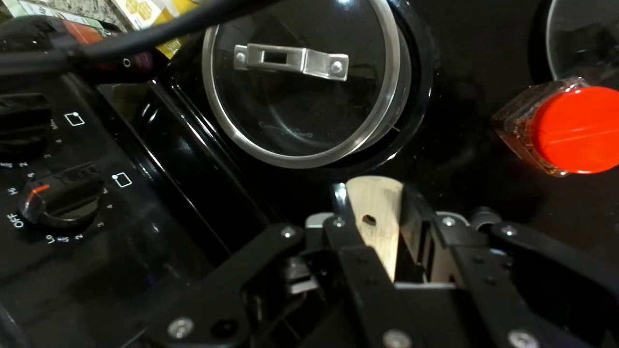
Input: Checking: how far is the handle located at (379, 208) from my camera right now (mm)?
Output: ~169 millimetres
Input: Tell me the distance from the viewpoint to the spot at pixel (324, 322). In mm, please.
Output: ~84 millimetres
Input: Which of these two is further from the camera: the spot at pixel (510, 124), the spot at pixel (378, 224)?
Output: the spot at pixel (510, 124)
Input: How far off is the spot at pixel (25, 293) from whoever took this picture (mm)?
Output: ~230 millimetres
